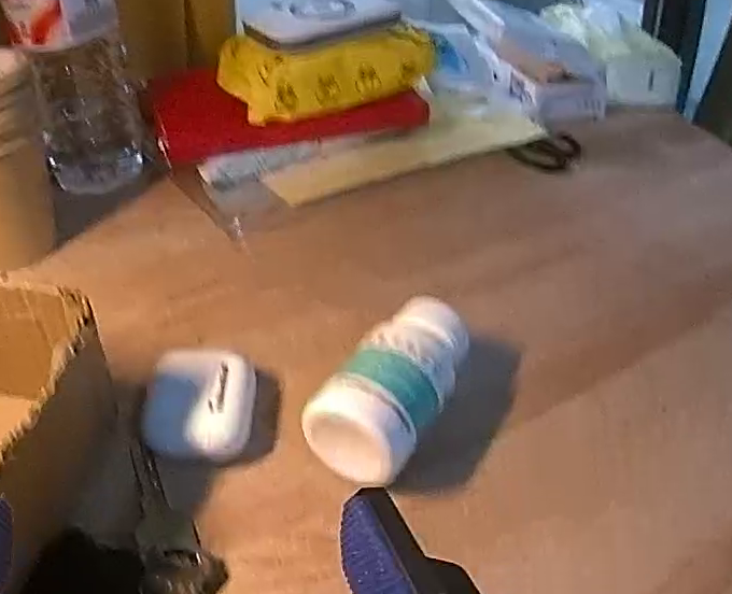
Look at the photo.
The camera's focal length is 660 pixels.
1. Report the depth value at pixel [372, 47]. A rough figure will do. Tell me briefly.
About 410 mm.
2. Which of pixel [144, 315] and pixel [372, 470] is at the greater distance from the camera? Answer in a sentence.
I think pixel [144, 315].
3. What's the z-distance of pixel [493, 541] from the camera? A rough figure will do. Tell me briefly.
244 mm, roughly.
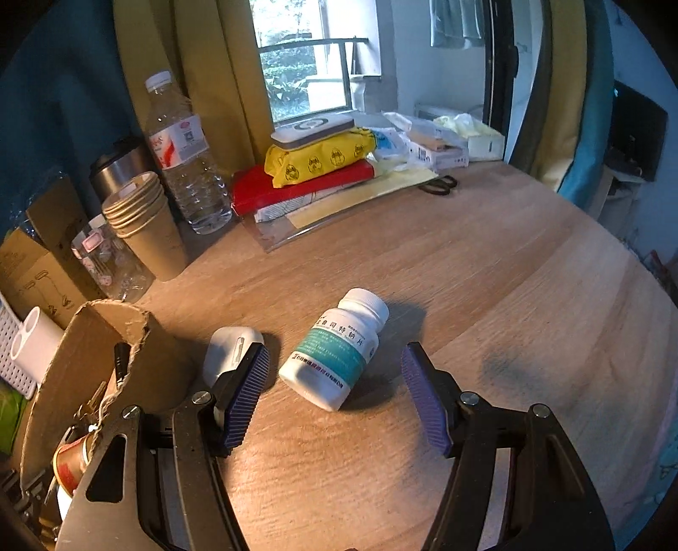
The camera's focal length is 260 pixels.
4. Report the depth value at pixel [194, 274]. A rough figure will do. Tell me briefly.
About 269 mm.
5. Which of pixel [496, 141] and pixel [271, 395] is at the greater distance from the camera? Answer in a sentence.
I think pixel [496, 141].
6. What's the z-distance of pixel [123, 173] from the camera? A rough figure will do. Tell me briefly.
215 mm, roughly.
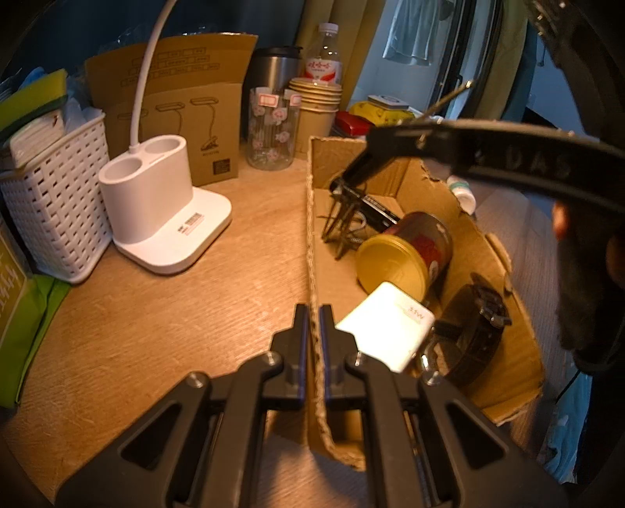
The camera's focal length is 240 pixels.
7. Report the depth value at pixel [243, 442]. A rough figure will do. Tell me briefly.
About 44 mm.
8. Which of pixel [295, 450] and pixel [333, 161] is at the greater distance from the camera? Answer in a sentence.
I think pixel [333, 161].
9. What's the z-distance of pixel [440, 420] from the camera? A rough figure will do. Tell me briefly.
47 mm, roughly.
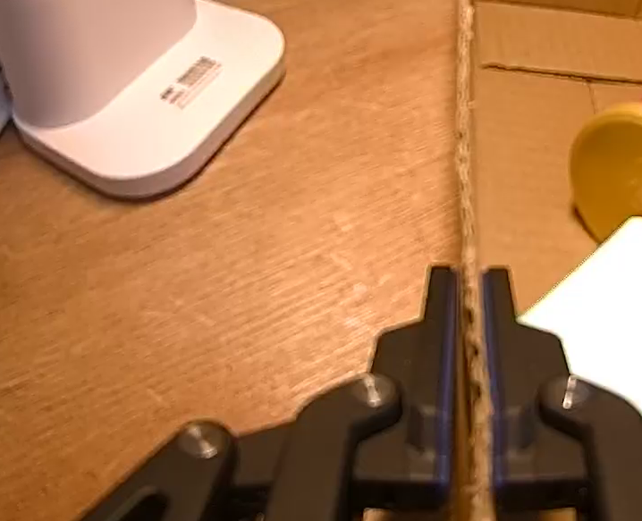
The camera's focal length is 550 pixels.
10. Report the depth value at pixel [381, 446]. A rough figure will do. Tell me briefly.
About 80 mm.
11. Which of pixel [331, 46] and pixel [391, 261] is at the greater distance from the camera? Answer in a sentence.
I think pixel [331, 46].
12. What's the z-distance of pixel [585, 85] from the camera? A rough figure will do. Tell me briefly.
208 mm, roughly.
